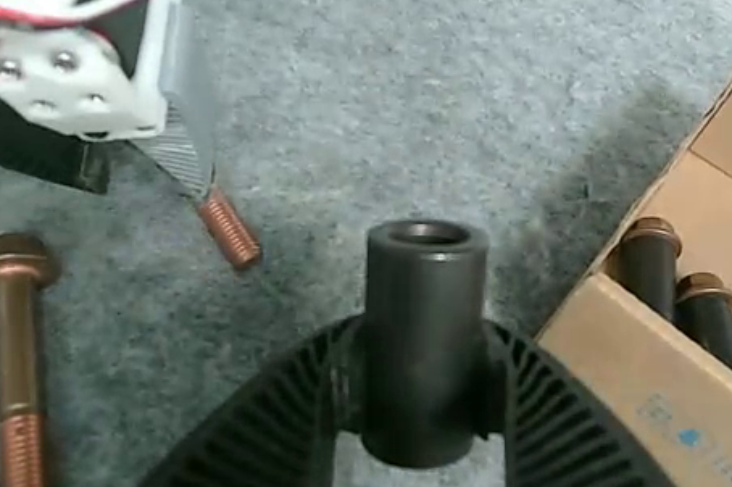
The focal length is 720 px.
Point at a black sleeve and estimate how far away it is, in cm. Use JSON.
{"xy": [424, 278], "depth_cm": 11.0}
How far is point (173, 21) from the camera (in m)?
0.16
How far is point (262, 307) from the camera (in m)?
0.20
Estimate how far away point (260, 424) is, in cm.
9.5
